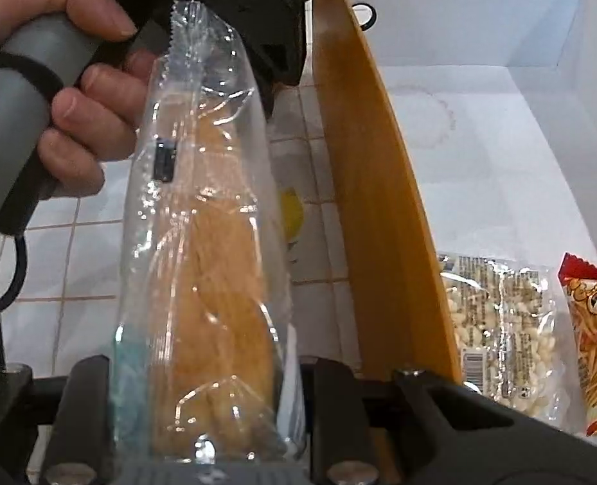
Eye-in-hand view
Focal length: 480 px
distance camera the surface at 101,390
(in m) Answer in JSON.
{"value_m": 0.076}
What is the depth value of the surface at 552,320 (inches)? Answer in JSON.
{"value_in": 8.5}
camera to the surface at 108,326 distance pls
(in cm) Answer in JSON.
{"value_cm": 21.2}
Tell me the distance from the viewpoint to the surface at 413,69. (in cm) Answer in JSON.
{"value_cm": 30.1}
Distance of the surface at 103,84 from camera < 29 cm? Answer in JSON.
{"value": true}
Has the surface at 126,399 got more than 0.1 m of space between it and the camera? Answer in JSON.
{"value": false}
